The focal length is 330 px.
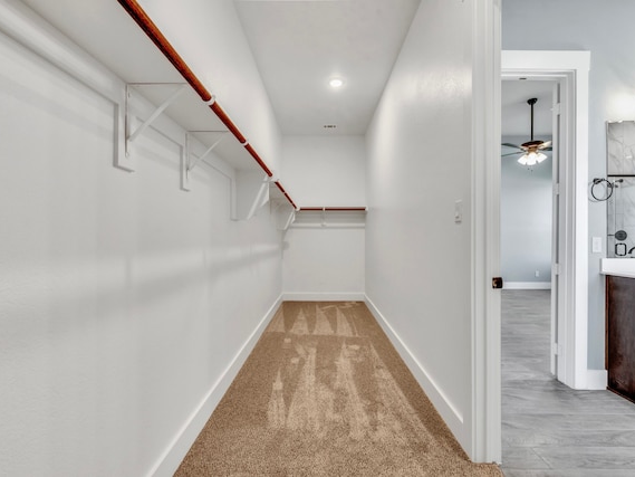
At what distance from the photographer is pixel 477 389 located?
4.65ft

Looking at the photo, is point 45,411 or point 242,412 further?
point 242,412

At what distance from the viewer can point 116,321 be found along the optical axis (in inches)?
40.2

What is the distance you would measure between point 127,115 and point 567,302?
2.73 metres

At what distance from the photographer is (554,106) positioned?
2.37 m

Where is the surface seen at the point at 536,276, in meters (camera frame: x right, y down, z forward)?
(4.53, 0.79, 6.62)

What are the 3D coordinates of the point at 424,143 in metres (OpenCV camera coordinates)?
(0.71, -0.63, 2.14)

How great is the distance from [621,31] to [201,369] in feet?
11.5

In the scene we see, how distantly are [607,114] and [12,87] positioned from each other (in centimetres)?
315

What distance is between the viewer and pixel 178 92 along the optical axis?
1052 mm

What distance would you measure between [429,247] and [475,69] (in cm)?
101

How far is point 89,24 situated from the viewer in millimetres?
753

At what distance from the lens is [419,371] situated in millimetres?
2200

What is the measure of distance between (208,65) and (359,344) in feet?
8.12

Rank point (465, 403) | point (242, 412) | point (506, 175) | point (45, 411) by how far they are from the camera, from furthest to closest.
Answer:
point (506, 175)
point (242, 412)
point (465, 403)
point (45, 411)

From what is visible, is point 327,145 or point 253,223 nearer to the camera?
point 253,223

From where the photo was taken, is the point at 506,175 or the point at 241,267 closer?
the point at 241,267

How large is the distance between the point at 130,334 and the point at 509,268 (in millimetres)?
7214

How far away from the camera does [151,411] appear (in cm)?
121

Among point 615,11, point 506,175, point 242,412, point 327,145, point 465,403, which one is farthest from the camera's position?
point 506,175

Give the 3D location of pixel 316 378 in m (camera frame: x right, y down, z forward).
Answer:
(0.00, 0.97, 2.28)

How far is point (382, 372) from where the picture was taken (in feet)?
7.84

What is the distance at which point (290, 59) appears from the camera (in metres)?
2.97
